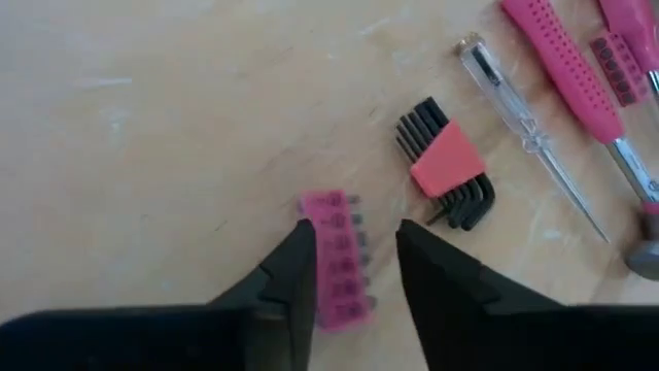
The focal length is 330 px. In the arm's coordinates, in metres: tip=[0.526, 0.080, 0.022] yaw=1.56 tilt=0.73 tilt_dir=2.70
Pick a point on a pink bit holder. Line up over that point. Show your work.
Pink bit holder: pixel (335, 259)
Spot straight below the gripper: (344, 245)
Gap right in the image ≈ -0.004 m
Gap up in the image ≈ -0.005 m
Image right, in the arm's axes = (cos(yaw), sin(yaw)) = (cos(1.56), sin(1.56)) = (0.011, 1.000)
Image up, in the arm's axes = (-sin(yaw), cos(yaw)) = (-1.000, 0.011)
Move = gap right × image right + gap up × image up = -0.004 × (0.011, 1.000) + (-0.005) × (-1.000, 0.011) = (0.005, -0.004) m
New position = tip + move = (0.526, 0.080) + (0.005, -0.004) = (0.531, 0.076) m
Distance to move = √(0.005² + (-0.004)²) = 0.006 m
Already lined up (within 0.02 m)? 0.006 < 0.02, so yes
